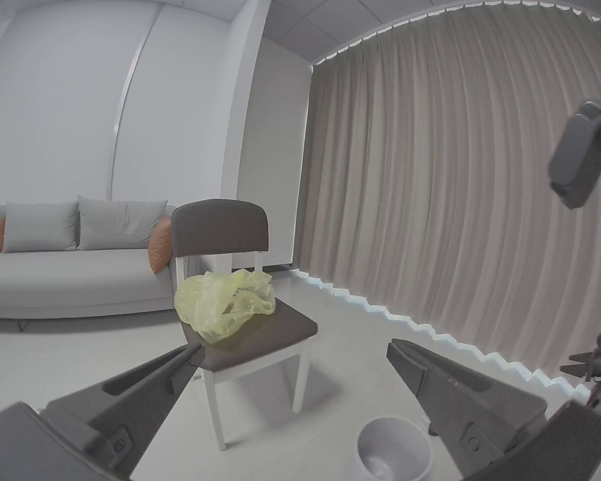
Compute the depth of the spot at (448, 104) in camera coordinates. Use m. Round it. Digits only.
1.18
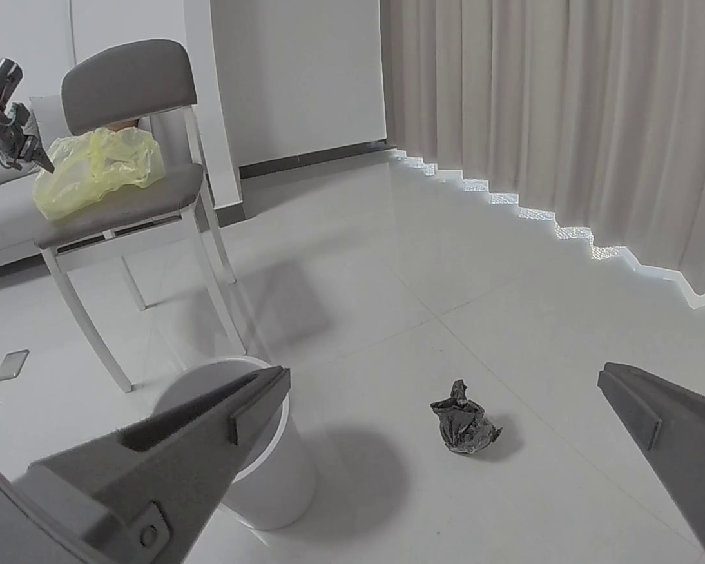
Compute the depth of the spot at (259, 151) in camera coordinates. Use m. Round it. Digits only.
2.17
